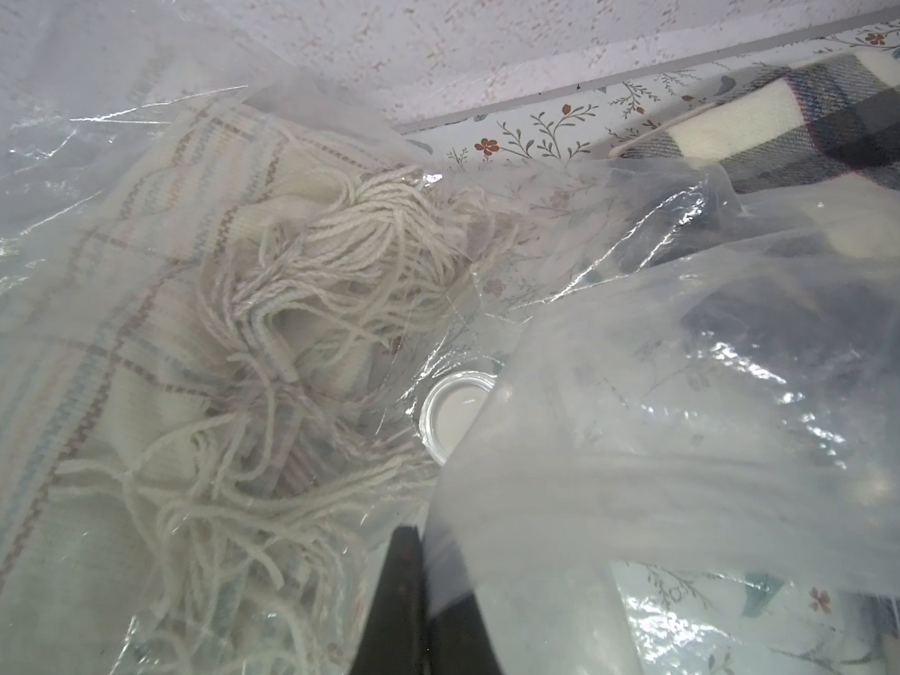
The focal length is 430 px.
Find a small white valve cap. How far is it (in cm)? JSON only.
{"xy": [454, 414], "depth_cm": 26.4}
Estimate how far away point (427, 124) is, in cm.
37.7
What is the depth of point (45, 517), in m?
0.208
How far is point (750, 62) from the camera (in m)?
0.386
